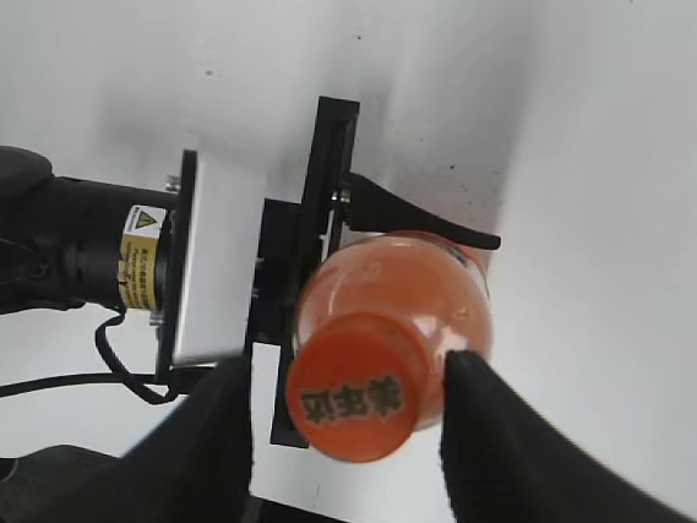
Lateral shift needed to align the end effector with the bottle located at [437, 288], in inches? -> Maybe 0.9 inches right.
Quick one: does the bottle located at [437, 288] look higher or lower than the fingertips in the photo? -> The bottle located at [437, 288] is higher in the photo.
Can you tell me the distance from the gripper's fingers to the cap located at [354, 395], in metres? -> About 0.003 metres.
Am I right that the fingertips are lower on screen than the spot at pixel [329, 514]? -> No.
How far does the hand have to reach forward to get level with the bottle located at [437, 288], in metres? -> About 0.038 metres, forward only.
